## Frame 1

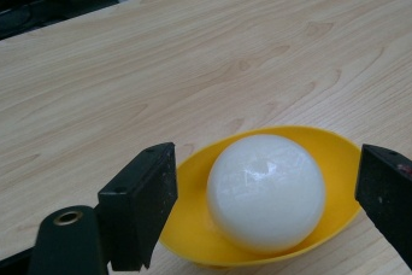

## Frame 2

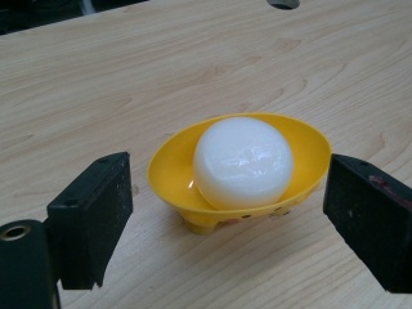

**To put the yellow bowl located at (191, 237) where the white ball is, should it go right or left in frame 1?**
right

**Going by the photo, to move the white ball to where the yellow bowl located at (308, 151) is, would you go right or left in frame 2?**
right

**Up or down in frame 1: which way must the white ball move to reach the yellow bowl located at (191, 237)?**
down

